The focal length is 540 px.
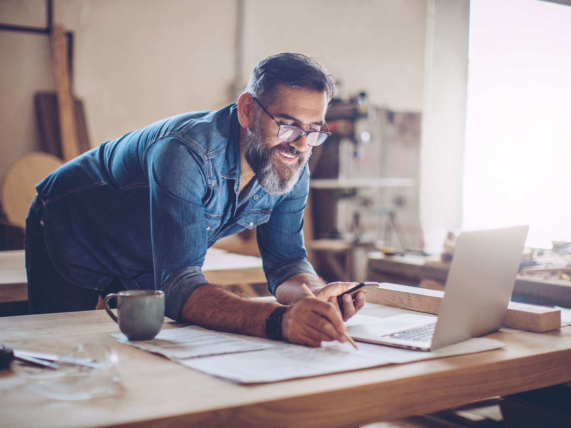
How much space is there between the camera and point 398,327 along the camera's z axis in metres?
1.28

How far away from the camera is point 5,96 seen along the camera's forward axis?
5.05m

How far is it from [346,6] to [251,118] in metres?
6.05

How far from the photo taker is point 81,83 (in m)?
5.36

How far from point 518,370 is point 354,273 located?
15.6 ft

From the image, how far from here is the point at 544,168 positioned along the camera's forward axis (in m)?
5.36

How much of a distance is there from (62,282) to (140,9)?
456 cm

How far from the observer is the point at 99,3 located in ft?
17.7

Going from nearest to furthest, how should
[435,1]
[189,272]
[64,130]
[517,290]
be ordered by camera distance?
1. [189,272]
2. [517,290]
3. [64,130]
4. [435,1]

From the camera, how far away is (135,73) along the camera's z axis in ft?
18.5

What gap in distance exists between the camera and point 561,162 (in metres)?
5.18

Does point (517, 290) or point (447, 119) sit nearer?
point (517, 290)

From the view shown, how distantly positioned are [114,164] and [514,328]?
125 cm

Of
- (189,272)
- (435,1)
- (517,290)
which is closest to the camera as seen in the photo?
(189,272)

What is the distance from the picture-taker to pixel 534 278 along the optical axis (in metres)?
2.34

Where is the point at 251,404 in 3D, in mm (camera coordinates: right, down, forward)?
(-48, 267, 765)

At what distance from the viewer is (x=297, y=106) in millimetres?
1503

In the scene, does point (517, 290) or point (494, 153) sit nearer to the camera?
point (517, 290)

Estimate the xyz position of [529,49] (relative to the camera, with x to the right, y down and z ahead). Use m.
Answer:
(2.45, -1.65, 5.50)

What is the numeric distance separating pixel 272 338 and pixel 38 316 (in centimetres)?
60

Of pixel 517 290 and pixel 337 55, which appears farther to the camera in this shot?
pixel 337 55

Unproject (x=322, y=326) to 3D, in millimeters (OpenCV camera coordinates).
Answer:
(73, 222, 1078)

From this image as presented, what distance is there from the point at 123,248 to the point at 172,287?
516mm
